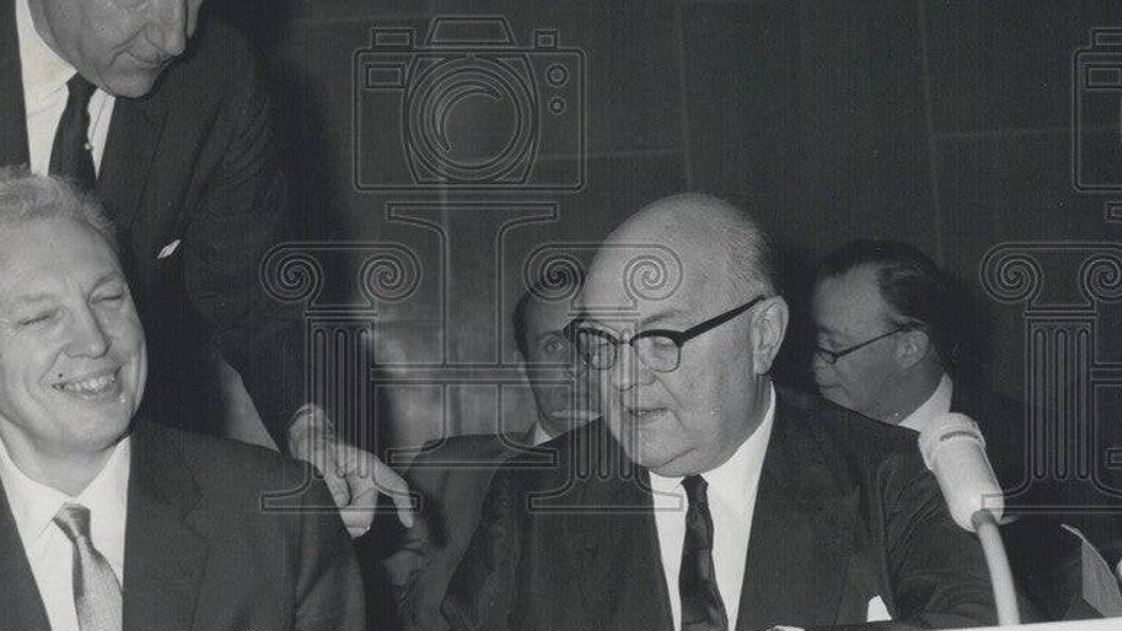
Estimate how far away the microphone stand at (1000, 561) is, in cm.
166.5
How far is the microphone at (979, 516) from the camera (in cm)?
168.0
